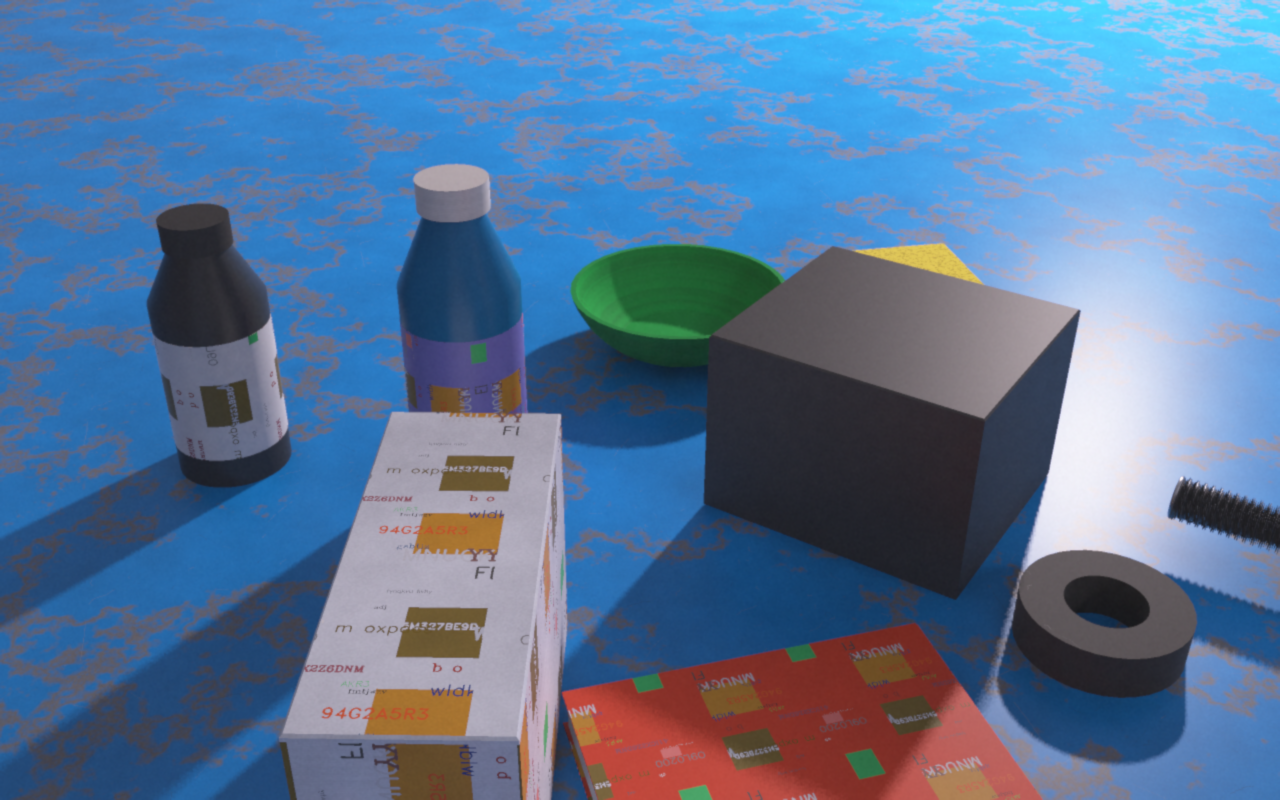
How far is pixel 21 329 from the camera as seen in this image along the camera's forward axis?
735mm

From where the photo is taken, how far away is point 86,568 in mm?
549

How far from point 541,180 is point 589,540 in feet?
1.417

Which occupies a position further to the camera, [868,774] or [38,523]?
[38,523]

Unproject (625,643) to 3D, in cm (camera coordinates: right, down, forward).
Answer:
(-0.6, 9.5, 51.0)

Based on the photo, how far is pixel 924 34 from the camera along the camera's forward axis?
127.9 cm

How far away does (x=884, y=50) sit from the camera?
1230 mm

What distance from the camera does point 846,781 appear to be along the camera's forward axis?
16.86 inches

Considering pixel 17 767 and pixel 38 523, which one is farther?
pixel 38 523

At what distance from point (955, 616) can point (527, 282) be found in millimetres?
366

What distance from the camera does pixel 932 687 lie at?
0.467 m

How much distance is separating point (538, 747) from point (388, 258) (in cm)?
48.9

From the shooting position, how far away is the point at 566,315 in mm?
753

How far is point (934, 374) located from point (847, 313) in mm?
60

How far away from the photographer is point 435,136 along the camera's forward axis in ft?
3.335

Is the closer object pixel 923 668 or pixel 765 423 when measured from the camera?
pixel 923 668

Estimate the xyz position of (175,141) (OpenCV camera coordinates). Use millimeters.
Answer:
(-357, -199, 1004)
